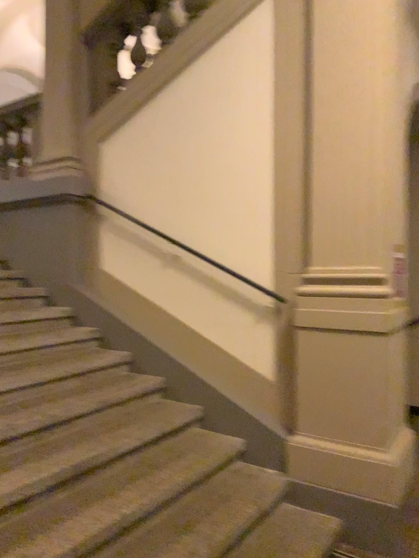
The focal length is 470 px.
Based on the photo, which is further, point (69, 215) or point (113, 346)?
point (69, 215)

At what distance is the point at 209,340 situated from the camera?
3.30m

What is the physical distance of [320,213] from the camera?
277cm

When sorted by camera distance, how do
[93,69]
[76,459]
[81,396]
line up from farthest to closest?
1. [93,69]
2. [81,396]
3. [76,459]

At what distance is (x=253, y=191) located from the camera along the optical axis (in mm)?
3086

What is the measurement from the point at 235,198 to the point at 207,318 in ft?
2.84

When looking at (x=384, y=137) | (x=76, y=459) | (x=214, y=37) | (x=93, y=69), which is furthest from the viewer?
(x=93, y=69)

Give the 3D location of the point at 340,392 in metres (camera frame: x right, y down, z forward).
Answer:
(0.74, 0.67, 2.59)

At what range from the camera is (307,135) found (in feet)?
9.12

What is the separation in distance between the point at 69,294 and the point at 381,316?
8.24 feet

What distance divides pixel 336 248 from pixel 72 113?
103 inches

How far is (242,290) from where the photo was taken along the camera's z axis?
3.14m

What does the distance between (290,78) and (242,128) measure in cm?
45

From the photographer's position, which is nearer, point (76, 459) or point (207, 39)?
point (76, 459)

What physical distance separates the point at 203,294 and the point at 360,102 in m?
1.59

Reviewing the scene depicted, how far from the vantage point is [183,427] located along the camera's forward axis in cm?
292

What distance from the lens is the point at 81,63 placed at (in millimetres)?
3994

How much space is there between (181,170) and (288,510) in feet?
7.61

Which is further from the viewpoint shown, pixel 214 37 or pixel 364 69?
pixel 214 37

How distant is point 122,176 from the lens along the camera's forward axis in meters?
3.77

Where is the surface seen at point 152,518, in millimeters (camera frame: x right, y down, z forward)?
(-263, 1161, 2193)

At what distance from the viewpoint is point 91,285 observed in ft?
12.6

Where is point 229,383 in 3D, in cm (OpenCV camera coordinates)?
(14, 75, 313)
